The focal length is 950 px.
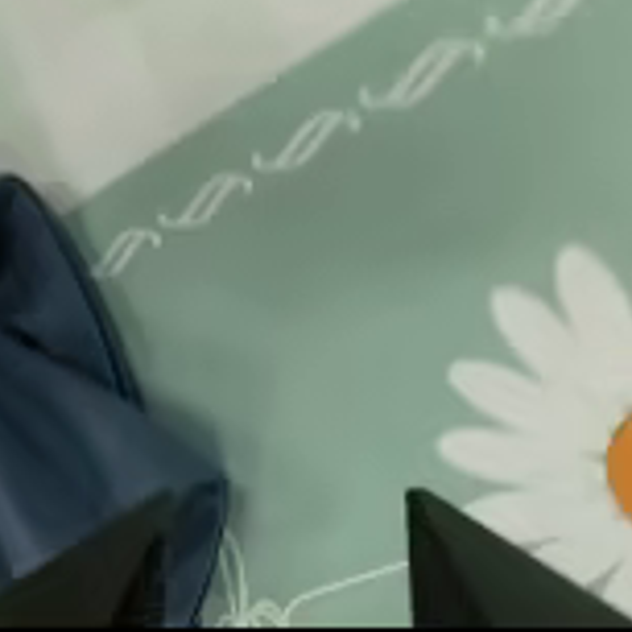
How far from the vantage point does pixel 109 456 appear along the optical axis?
27.9 cm

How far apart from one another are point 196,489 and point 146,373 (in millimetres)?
40

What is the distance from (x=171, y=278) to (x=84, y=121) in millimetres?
54

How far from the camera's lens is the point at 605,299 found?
0.23 metres

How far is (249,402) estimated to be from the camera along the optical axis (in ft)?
0.92

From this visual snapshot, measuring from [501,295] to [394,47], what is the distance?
2.70 inches

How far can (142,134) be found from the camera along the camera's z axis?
0.907 ft

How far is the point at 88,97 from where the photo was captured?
0.924ft

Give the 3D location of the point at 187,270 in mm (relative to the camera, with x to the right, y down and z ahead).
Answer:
(-38, -13, 279)

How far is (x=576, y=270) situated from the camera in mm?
234

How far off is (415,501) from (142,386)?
0.427 feet

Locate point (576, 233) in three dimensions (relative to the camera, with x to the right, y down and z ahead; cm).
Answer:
(6.3, -2.0, 23.2)

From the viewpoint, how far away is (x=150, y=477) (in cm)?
27.6

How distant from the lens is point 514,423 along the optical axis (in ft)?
0.81

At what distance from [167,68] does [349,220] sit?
0.07 m

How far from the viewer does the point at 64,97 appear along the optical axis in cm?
28.5

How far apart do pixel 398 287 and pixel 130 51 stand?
104 millimetres

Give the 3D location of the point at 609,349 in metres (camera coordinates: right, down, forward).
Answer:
(0.071, 0.008, 0.234)
